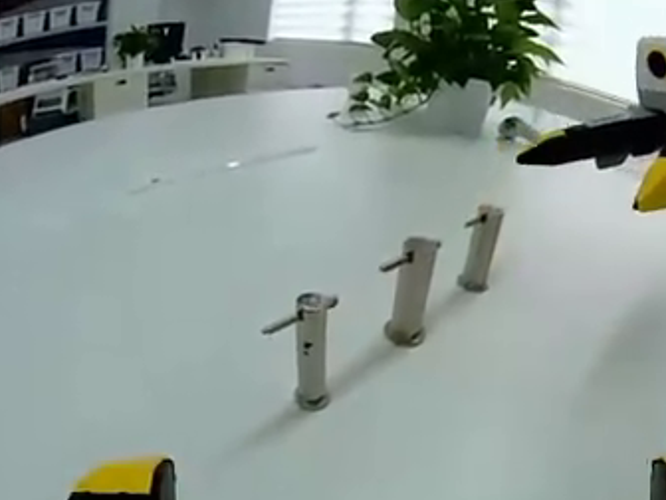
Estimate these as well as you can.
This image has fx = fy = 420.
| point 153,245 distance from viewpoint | 34.8 centimetres |
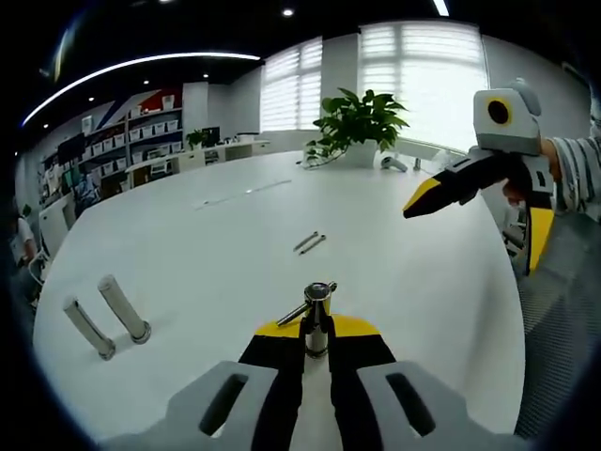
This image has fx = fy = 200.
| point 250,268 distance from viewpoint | 21.5 centimetres |
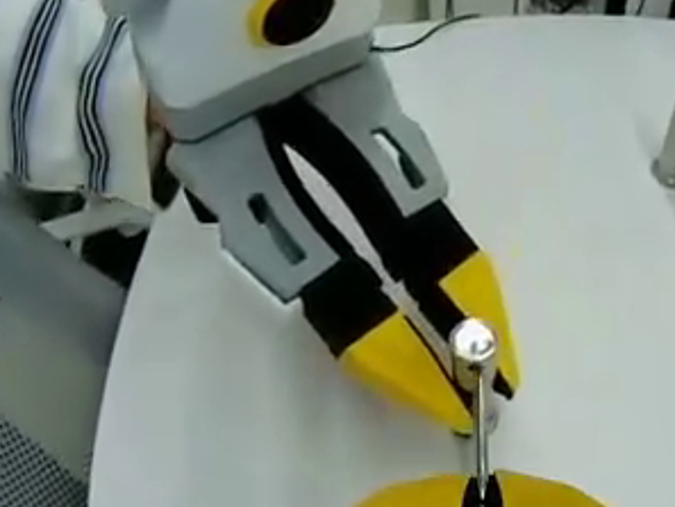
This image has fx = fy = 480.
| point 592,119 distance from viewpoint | 26.6 centimetres |
